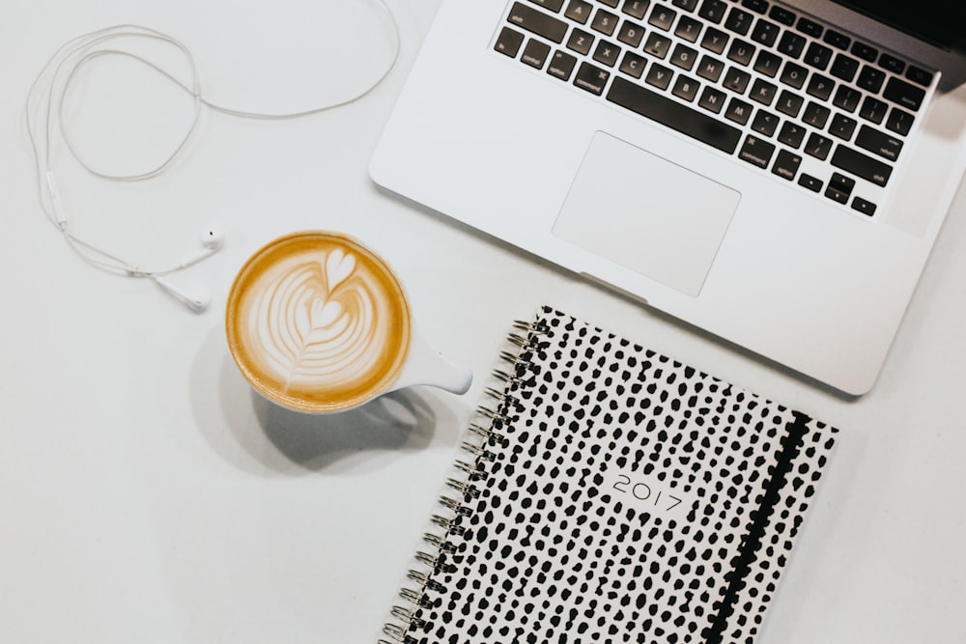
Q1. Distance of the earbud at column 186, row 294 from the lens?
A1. 69.0 cm

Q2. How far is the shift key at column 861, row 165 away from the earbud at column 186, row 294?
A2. 44.3 cm

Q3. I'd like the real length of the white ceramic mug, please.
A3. 15.7 cm

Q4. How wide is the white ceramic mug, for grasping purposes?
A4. 11.0 cm

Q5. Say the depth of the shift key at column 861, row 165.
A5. 68.3 cm

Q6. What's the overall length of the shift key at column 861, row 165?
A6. 3.8 cm

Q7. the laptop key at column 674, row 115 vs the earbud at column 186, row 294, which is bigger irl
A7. The laptop key

